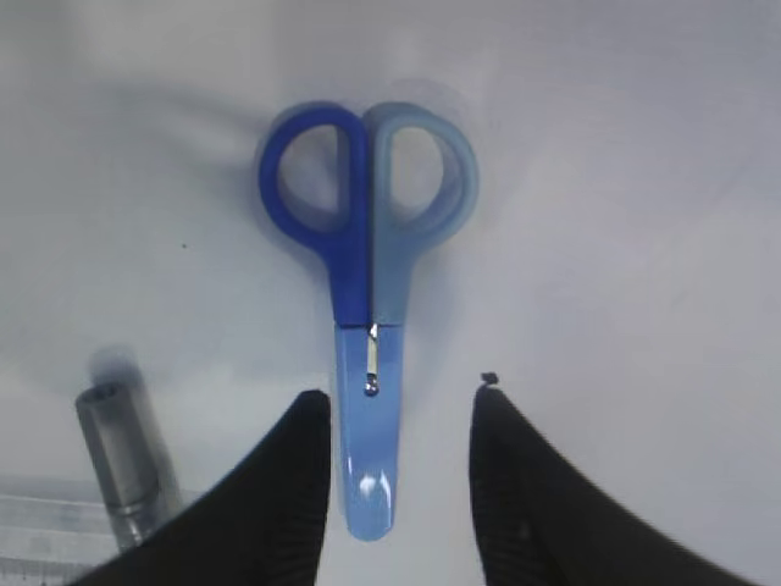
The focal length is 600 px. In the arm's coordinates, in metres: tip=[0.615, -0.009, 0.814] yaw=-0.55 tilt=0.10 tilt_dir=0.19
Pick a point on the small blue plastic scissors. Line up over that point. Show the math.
Small blue plastic scissors: pixel (366, 305)
Spot straight below the gripper: (389, 345)
Error right in the image ≈ -0.006 m
Error up in the image ≈ 0.012 m
Image right, in the arm's axes = (cos(yaw), sin(yaw)) = (cos(-0.55), sin(-0.55)) = (0.853, -0.523)
Image up, in the arm's axes = (-sin(yaw), cos(yaw)) = (0.523, 0.853)
Move = error right · image right + error up · image up = -0.006 · (0.853, -0.523) + 0.012 · (0.523, 0.853) = (0.001, 0.013) m
Target = tip + move = (0.615, -0.009) + (0.001, 0.013) = (0.616, 0.004) m
Length of the move = √(0.001² + 0.013²) = 0.013 m
Lined up before the move (within 0.02 m)? 0.013 < 0.02, so yes
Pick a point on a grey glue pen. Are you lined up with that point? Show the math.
Grey glue pen: pixel (120, 458)
Spot straight below the gripper: (389, 345)
Error right in the image ≈ -0.070 m
Error up in the image ≈ -0.026 m
Image right, in the arm's axes = (cos(yaw), sin(yaw)) = (cos(-0.55), sin(-0.55)) = (0.853, -0.523)
Image up, in the arm's axes = (-sin(yaw), cos(yaw)) = (0.523, 0.853)
Move = error right · image right + error up · image up = -0.070 · (0.853, -0.523) + (-0.026) · (0.523, 0.853) = (-0.073, 0.014) m
Target = tip + move = (0.615, -0.009) + (-0.073, 0.014) = (0.542, 0.005) m
Length of the move = √((-0.073)² + 0.014²) = 0.074 m
Lined up (within 0.02 m)? 0.074 ≥ 0.02, so no
